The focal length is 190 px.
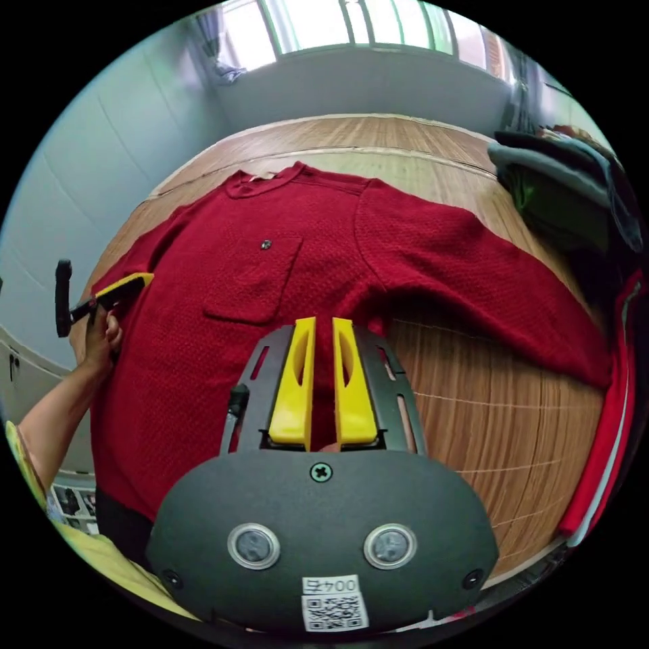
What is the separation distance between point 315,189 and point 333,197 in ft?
0.159

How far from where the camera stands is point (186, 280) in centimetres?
23.5

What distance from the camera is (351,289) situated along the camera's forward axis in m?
0.182

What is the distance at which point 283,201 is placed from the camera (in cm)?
27.0

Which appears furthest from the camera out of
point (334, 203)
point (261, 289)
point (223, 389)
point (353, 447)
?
point (334, 203)

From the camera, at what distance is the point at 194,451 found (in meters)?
0.147

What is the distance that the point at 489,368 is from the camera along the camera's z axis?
14.7 centimetres

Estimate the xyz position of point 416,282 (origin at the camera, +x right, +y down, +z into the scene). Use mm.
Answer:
(77, -41, 150)

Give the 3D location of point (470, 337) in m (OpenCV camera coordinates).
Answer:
(0.146, 0.007, 0.161)

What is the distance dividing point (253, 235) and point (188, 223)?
0.225 m

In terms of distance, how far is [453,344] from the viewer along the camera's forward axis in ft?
0.530

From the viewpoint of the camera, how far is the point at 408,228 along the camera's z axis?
0.204 meters

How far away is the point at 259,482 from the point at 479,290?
0.245 metres

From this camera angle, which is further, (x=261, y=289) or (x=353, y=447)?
(x=261, y=289)

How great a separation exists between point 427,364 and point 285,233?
23.5 centimetres

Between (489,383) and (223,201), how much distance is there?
1.731 feet

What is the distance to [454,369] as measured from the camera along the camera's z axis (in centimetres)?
15.3

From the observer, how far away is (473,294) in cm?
16.9

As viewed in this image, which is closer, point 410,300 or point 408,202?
point 410,300

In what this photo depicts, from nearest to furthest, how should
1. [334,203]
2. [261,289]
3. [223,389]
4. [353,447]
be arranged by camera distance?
[353,447] < [223,389] < [261,289] < [334,203]

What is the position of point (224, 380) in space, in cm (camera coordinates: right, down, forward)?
(-10.6, 5.2, 17.3)

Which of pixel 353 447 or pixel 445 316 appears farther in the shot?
pixel 445 316

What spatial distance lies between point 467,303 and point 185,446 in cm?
32.0
